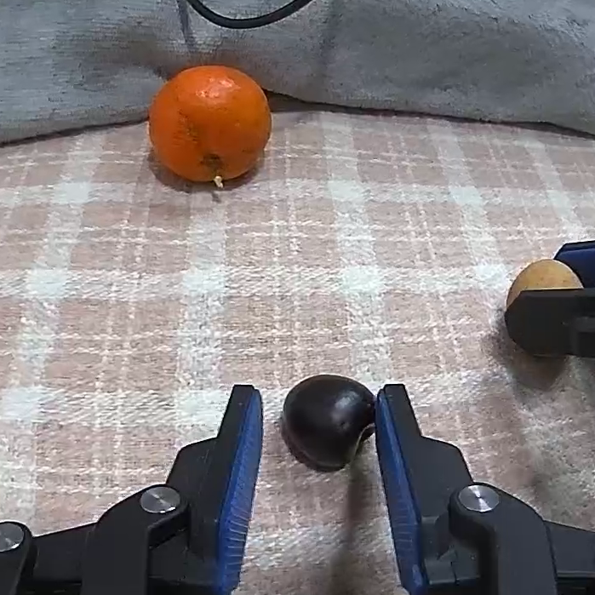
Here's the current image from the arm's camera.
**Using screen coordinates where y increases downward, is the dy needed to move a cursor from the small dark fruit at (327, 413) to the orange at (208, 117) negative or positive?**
Negative.

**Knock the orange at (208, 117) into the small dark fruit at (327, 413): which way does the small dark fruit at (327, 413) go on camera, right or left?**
Right.

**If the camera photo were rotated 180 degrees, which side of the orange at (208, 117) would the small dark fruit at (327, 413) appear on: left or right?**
Left.

